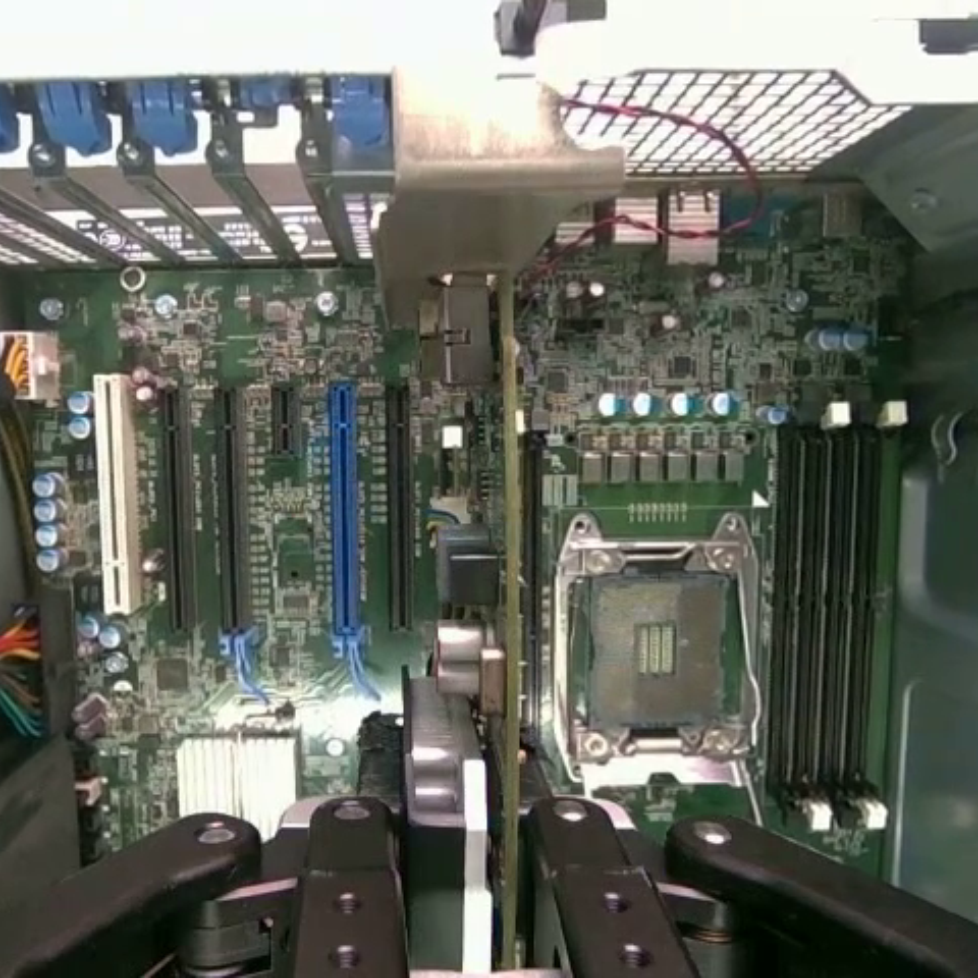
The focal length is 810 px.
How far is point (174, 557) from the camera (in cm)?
29.7
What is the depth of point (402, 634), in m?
0.300
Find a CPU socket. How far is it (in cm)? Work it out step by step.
Position in the image: (661, 642)
Opposite edges: (656, 540), (656, 775)
Apparent size = 775 − 540 = 235 px
True size ≈ 8.7 cm
Depth = focal length × true size ÷ apparent size = 810 × 8.7 ÷ 235 = 30.0 cm
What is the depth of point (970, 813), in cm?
26.3
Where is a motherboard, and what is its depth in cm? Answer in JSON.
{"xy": [286, 530], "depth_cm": 29.7}
